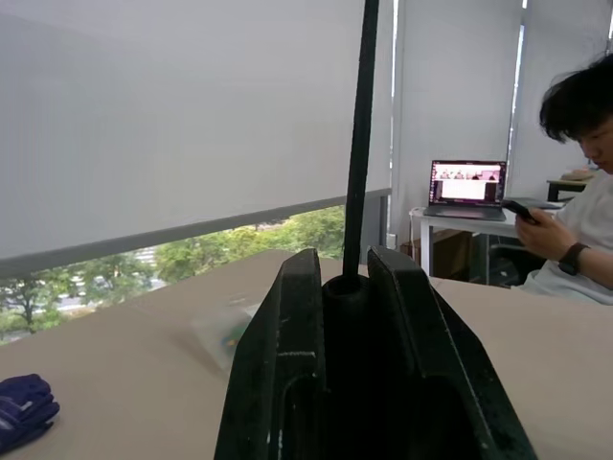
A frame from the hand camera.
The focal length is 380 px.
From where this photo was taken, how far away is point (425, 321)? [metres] about 0.064 metres
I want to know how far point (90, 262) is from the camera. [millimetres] about 712 millimetres
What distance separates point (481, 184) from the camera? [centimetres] about 145.8 centimetres
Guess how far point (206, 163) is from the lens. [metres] about 0.853 metres
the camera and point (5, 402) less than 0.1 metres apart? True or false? false
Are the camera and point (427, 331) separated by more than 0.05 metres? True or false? true
